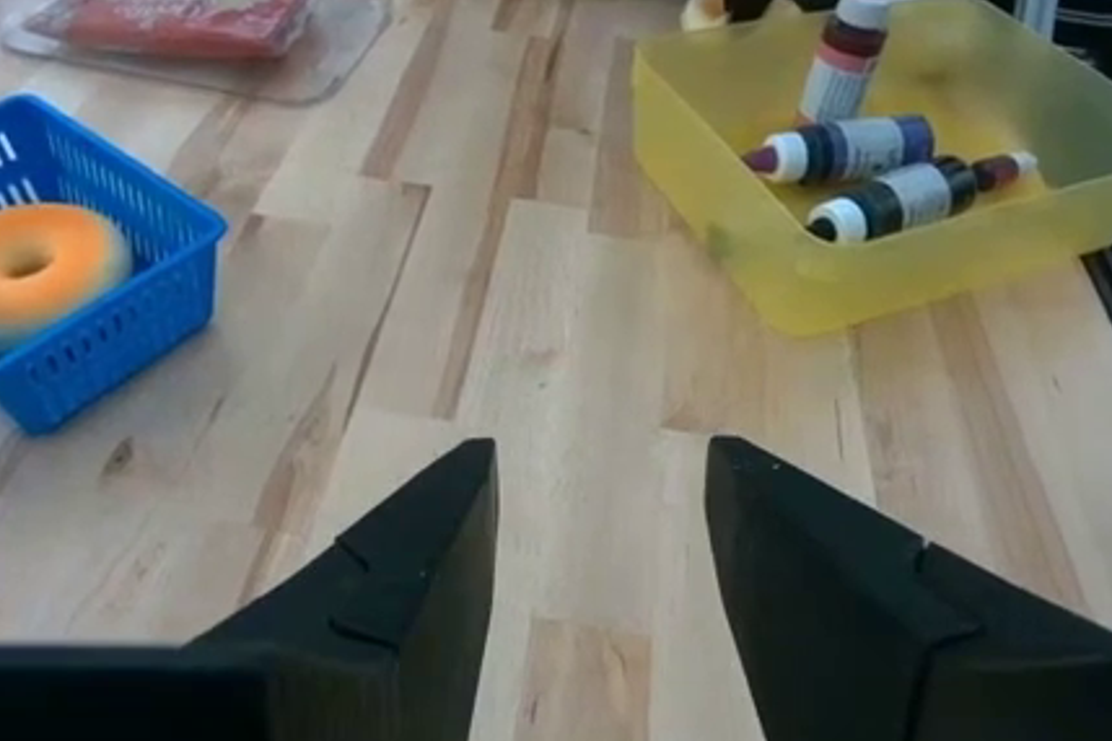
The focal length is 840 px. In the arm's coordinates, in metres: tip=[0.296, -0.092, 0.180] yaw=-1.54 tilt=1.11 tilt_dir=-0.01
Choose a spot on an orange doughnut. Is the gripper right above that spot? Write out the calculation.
Orange doughnut: pixel (22, 268)
Going straight down, the gripper lands: below the image
Error right in the image ≈ -0.216 m
Error up in the image ≈ 0.203 m
Image right, in the arm's axes = (cos(yaw), sin(yaw)) = (cos(-1.54), sin(-1.54)) = (0.031, -1.000)
Image up, in the arm's axes = (-sin(yaw), cos(yaw)) = (1.000, 0.031)
Move = error right × image right + error up × image up = -0.216 × (0.031, -1.000) + 0.203 × (1.000, 0.031) = (0.196, 0.222) m
New position = tip + move = (0.296, -0.092) + (0.196, 0.222) = (0.492, 0.130) m
Length of the move = √(0.196² + 0.222²) = 0.296 m
Lined up (within 0.02 m)? 0.296 ≥ 0.02, so no
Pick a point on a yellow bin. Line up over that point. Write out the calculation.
Yellow bin: pixel (913, 265)
Going straight down, the gripper lands: below the image
Error right in the image ≈ 0.185 m
Error up in the image ≈ 0.231 m
Image right, in the arm's axes = (cos(yaw), sin(yaw)) = (cos(-1.54), sin(-1.54)) = (0.031, -1.000)
Image up, in the arm's axes = (-sin(yaw), cos(yaw)) = (1.000, 0.031)
Move = error right × image right + error up × image up = 0.185 × (0.031, -1.000) + 0.231 × (1.000, 0.031) = (0.237, -0.178) m
New position = tip + move = (0.296, -0.092) + (0.237, -0.178) = (0.533, -0.270) m
Length of the move = √(0.237² + (-0.178)²) = 0.296 m
Lined up already (within 0.02 m)? 0.296 ≥ 0.02, so no
